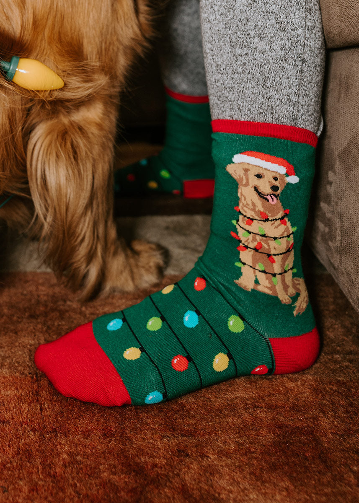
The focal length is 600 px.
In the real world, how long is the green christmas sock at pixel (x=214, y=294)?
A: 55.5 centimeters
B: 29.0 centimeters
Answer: B
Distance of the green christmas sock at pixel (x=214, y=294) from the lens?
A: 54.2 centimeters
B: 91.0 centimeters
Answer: A
